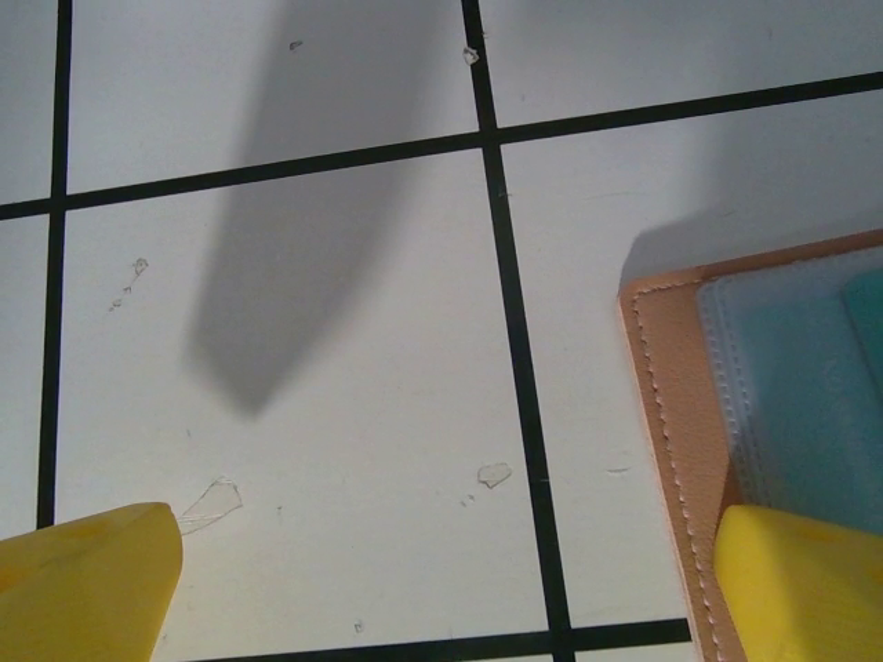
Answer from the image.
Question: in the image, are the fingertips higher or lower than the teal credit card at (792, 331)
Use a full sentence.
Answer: In the image, the fingertips appear lower than the teal credit card at (792, 331).

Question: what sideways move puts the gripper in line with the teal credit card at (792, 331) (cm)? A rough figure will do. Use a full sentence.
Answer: I need to move sideways to line up with the teal credit card at (792, 331), and the move is 6cm to the right.

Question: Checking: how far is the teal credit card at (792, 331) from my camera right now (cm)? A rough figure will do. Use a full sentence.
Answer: In this image, the depth of the teal credit card at (792, 331) is roughly 10cm.

